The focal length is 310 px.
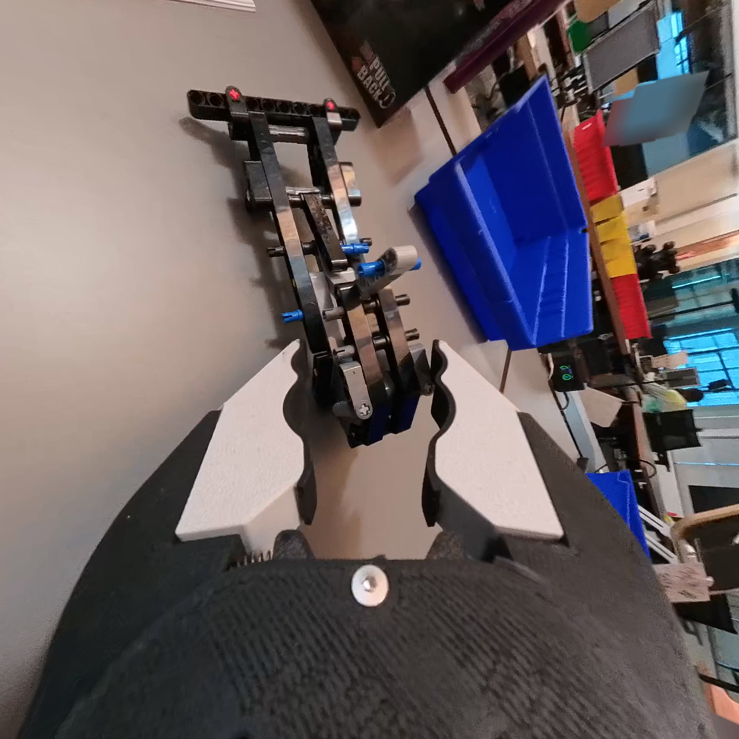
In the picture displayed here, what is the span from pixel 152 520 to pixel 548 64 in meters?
2.148

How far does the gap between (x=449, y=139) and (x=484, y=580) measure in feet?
1.580

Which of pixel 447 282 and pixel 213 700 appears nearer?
pixel 213 700

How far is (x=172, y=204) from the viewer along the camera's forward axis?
0.137 metres

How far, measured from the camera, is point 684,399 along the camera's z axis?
142.10 inches

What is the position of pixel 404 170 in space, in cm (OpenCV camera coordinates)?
(3.4, -19.0, 29.6)

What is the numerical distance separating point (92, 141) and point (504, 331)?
34.1 cm

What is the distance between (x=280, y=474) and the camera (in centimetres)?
7.2

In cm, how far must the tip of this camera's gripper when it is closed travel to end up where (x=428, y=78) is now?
22.9

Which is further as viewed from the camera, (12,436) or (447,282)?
(447,282)

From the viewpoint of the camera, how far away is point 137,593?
0.170 ft

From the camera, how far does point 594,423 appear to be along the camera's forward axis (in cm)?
281.2

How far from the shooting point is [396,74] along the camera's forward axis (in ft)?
0.794

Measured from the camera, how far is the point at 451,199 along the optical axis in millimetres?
273

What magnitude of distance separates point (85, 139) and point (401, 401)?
0.160m

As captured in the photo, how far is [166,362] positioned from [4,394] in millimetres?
44

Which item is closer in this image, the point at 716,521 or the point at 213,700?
the point at 213,700

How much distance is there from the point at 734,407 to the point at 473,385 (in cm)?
741.4

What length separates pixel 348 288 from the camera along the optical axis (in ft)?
0.459

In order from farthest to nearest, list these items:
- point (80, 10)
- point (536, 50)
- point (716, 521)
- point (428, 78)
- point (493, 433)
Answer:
point (536, 50) > point (716, 521) > point (428, 78) > point (80, 10) > point (493, 433)

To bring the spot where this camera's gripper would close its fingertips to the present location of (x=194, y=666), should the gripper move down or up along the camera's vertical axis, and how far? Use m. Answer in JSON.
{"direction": "down", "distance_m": 0.054}

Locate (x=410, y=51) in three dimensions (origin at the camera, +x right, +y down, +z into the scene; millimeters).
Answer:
(30, -236, 230)

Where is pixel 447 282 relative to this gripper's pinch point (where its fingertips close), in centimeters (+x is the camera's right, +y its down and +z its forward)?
(8.1, -7.6, 17.0)

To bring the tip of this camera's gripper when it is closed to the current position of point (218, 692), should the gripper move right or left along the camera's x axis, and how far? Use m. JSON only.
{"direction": "left", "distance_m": 0.019}

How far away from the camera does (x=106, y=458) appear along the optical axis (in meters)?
0.107

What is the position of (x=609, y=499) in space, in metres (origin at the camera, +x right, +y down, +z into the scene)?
(0.280, 0.152, 0.361)

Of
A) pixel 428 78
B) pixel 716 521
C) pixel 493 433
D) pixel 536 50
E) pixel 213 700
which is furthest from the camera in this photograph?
pixel 536 50
